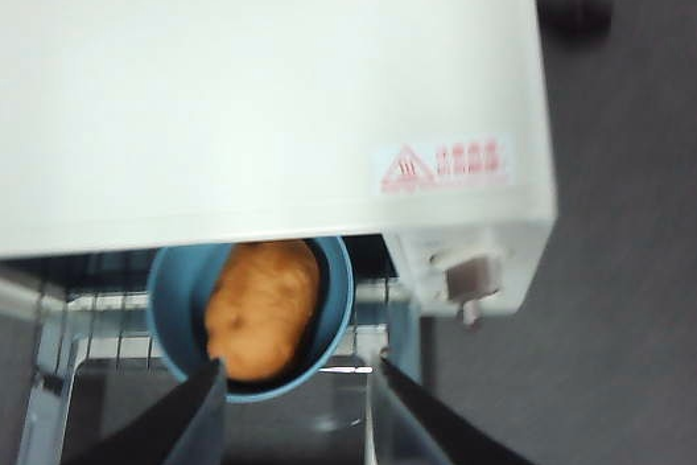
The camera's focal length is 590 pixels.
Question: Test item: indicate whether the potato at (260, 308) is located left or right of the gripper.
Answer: Left, as far as I can tell.

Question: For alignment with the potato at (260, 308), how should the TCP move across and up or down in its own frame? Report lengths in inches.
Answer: Move 0.9 in left and 2.8 in down.

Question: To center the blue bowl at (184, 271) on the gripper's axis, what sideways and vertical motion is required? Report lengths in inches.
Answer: It's 2.9 in left and 2.7 in down.

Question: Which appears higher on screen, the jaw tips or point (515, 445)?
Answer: In the photo, the jaw tips appear higher than point (515, 445).

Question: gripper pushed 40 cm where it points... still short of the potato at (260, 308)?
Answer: No

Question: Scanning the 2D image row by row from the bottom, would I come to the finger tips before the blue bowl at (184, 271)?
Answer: Yes.

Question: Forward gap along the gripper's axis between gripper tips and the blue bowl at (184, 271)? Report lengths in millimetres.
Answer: Still 224 mm.

